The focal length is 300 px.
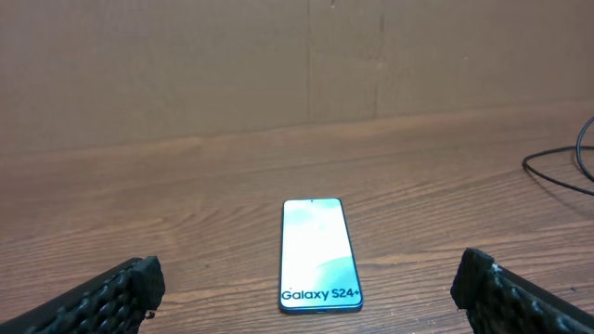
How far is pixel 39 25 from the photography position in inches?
18.89

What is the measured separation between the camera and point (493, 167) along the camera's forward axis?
18.40 inches

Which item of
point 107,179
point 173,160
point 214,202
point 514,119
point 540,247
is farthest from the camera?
point 514,119

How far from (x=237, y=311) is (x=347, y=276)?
107mm

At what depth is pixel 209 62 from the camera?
1.806 feet

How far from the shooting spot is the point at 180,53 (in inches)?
21.08

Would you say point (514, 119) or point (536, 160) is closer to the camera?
point (536, 160)

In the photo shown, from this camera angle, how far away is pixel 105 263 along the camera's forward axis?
12.76 inches

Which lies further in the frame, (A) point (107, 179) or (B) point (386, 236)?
(A) point (107, 179)

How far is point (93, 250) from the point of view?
13.42 inches

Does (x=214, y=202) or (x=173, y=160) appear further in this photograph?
(x=173, y=160)

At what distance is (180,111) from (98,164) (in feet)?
0.553

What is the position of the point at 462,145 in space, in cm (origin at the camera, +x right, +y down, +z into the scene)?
(29.4, -4.0, 53.6)

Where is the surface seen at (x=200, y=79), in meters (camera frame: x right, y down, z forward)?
(-0.183, -0.165, 0.561)

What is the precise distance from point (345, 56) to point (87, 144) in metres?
0.529

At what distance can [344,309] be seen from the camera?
0.265 m

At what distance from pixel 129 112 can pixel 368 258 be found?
0.505 metres

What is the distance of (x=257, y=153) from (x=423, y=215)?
29.0 centimetres

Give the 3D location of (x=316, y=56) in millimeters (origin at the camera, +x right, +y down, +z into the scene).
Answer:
(34, -215, 580)

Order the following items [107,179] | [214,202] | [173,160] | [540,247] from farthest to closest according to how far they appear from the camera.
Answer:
[173,160], [107,179], [214,202], [540,247]

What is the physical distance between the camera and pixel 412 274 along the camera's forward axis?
0.299m

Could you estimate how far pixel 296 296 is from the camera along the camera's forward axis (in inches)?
10.77

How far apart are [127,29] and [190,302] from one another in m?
0.463
